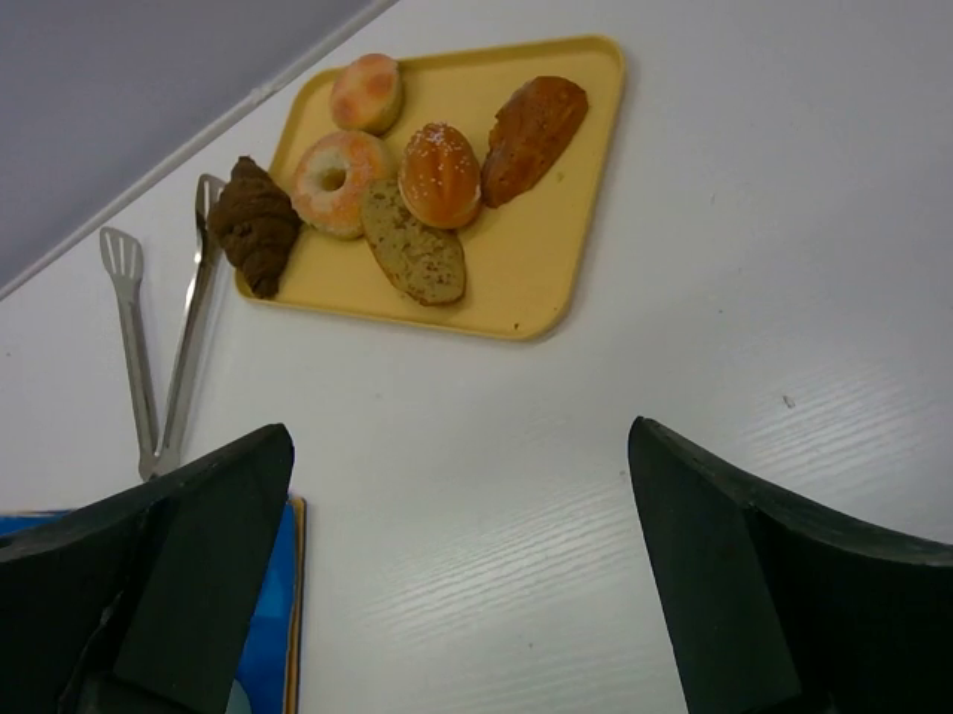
Input: Measured against the dark croissant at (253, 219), does the bun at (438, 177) sit left or right in the frame?
a. right
b. left
Output: a. right
Input: How should the donut at (338, 167) be displaced, using the camera's left/right, up/down and forward/back directions, so that it sits where the yellow plastic tray at (524, 244) is?
a. 135 millimeters to the right, 69 millimeters up, 56 millimeters back
b. 135 millimeters to the left, 69 millimeters down, 56 millimeters back
c. 135 millimeters to the left, 69 millimeters up, 56 millimeters back
d. 135 millimeters to the right, 69 millimeters down, 56 millimeters back
Output: d. 135 millimeters to the right, 69 millimeters down, 56 millimeters back
Input: Does the bun measure over 100 millimeters across?
a. Yes
b. No
Output: b. No
